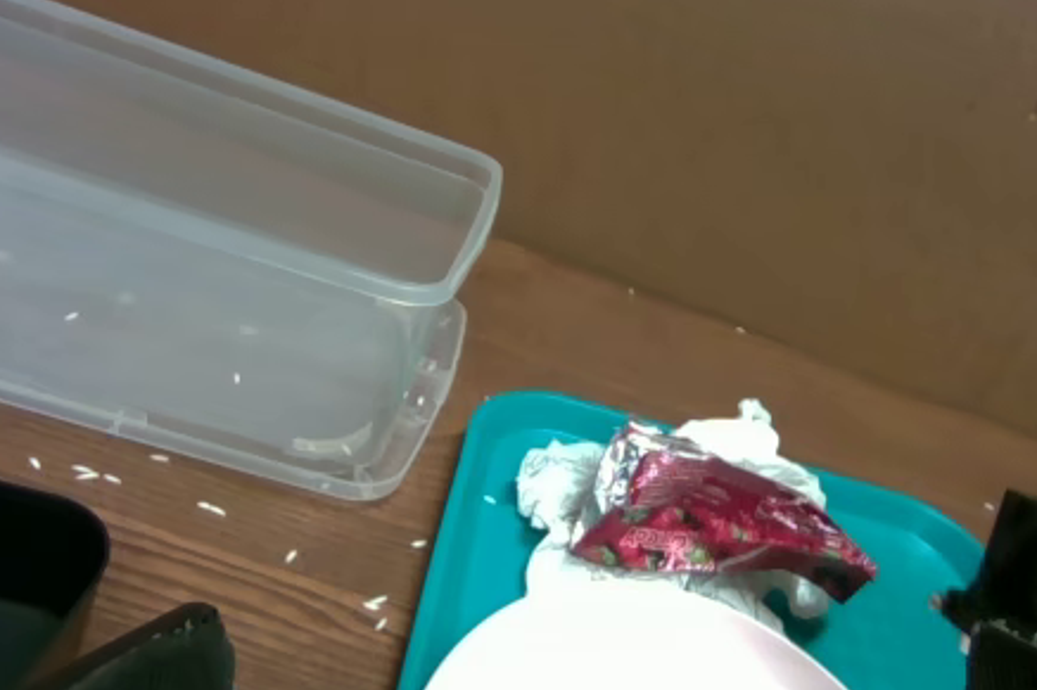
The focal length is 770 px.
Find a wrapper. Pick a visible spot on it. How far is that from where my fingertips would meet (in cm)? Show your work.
Where the fingertips would meet: pixel (596, 647), depth ≈ 9.5 cm
Wrapper: pixel (691, 515), depth ≈ 33.6 cm
Ahead = object depth - fingertip depth = 33.6 - 9.5 = 24.1 cm
Right of the fingertips ≈ 3.9 cm
Down from the fingertips ≈ 2.8 cm
Distance = sqrt(ahead^2 + right^2 + down^2) = sqrt(24.1^2 + 3.9^2 + 2.8^2) = 24.6 cm
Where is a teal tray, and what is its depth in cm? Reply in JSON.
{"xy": [881, 643], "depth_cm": 36.2}
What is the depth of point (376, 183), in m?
0.419
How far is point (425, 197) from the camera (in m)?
0.420
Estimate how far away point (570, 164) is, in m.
0.581
